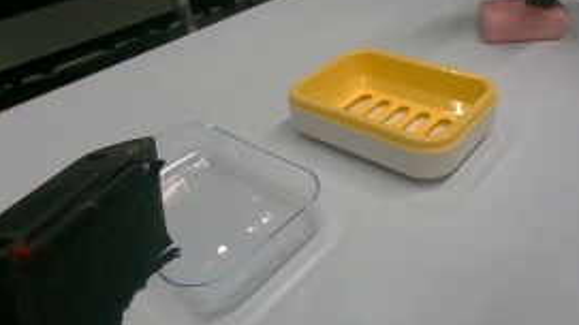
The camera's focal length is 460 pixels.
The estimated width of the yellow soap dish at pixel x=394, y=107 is 136 mm.
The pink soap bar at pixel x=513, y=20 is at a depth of 433 mm.
